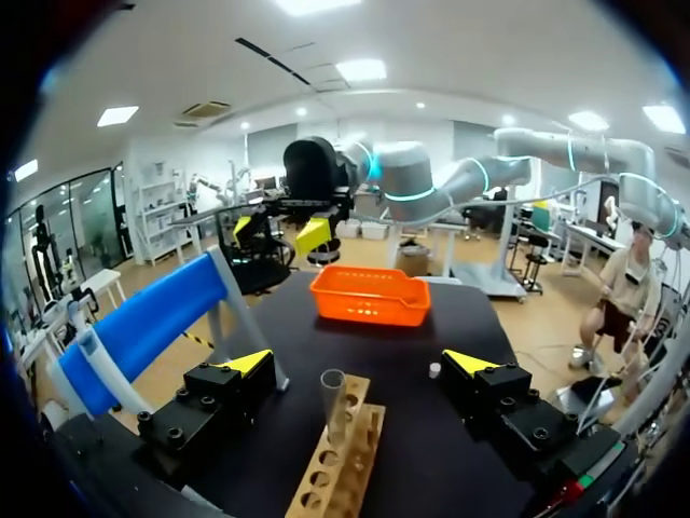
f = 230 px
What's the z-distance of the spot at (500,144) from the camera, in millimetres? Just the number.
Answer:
468
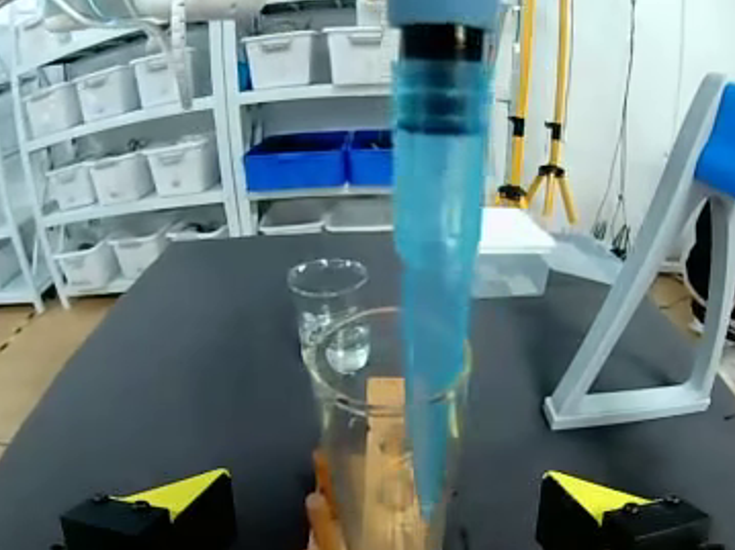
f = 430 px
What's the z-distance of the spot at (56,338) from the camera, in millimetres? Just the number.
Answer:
1783
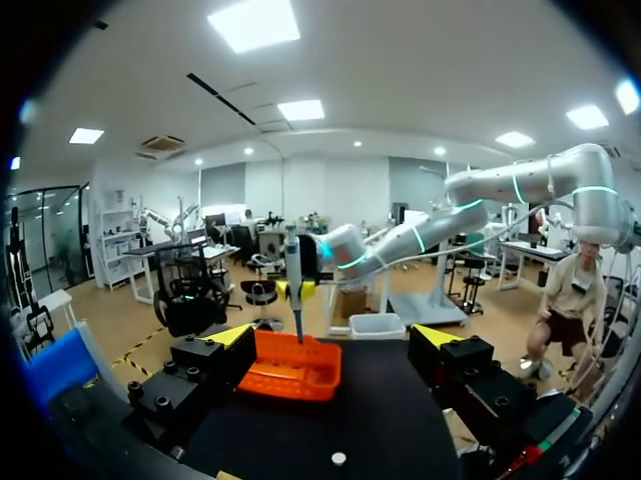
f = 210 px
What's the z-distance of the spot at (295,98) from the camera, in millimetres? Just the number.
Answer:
2202
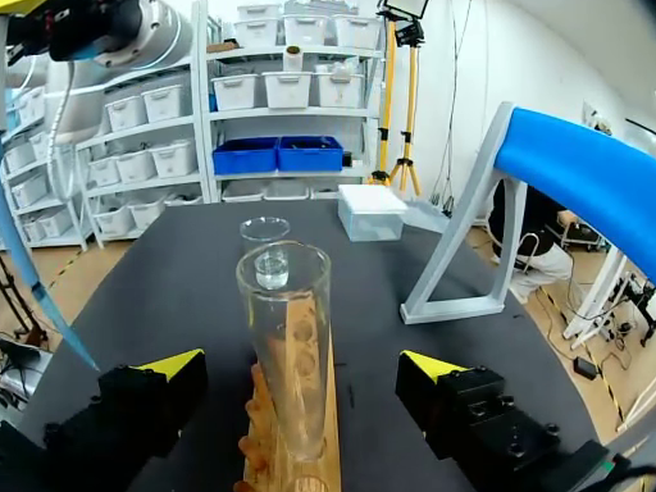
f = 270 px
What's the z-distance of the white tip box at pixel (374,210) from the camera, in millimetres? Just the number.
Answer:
463
